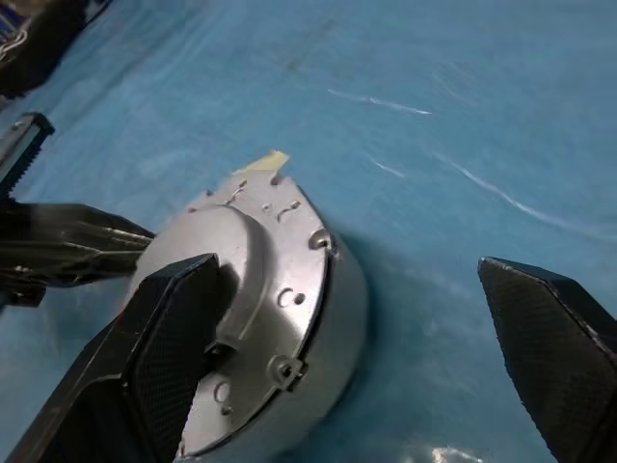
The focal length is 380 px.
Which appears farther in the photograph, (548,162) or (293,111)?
(293,111)

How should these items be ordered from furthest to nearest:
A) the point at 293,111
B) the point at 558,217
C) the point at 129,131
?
the point at 129,131
the point at 293,111
the point at 558,217

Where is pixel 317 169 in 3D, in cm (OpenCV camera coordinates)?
(0.6, -3.2, 18.5)

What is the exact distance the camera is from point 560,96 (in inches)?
5.54

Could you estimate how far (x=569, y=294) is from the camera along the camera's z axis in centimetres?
7.1

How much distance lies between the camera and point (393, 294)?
0.443 feet

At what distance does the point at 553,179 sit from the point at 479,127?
0.122ft

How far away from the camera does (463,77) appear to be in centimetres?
16.9

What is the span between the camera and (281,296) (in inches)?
4.00

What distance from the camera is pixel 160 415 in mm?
66

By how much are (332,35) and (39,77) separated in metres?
0.52

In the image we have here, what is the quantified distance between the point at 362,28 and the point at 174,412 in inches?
9.20

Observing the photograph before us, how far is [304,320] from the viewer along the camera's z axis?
0.09 metres

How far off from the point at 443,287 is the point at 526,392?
0.05m

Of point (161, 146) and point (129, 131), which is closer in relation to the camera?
point (161, 146)

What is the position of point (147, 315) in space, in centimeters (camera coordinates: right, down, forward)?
(-2.9, 1.5, 6.8)

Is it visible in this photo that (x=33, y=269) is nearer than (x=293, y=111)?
Yes

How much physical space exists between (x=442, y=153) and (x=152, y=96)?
0.28 meters

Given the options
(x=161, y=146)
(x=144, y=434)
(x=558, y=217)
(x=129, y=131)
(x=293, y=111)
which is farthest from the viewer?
(x=129, y=131)

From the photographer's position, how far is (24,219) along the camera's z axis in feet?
0.48

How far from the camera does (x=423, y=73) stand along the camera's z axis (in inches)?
7.19

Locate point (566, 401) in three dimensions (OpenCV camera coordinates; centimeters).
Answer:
(4.6, 3.0, 6.6)

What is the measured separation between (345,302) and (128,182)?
0.753 ft
